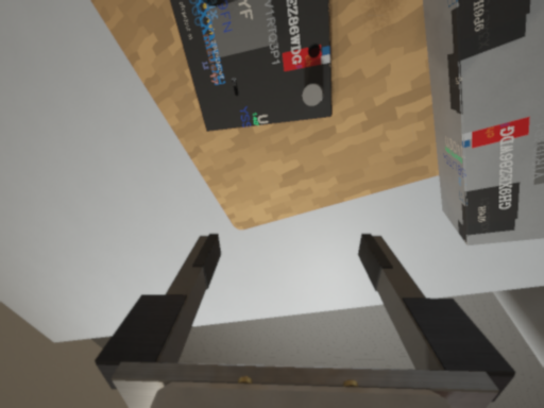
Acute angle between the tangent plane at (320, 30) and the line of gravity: 90°
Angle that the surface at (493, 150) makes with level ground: 0°
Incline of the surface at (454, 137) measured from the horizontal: 90°
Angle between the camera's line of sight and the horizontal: 56°
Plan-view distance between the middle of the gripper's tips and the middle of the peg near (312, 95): 9 cm
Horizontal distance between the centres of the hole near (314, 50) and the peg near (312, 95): 3 cm
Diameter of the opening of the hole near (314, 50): 1 cm
